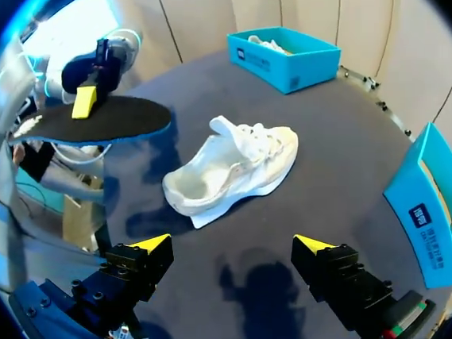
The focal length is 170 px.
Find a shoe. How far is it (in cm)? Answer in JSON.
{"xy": [263, 159], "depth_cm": 26.4}
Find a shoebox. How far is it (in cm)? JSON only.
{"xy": [312, 61], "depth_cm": 39.1}
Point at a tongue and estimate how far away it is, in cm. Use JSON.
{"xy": [243, 144], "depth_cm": 21.6}
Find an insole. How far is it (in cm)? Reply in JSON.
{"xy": [121, 118], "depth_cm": 13.7}
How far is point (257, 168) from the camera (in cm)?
28.1
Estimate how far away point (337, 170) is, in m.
0.33
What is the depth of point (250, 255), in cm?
28.1
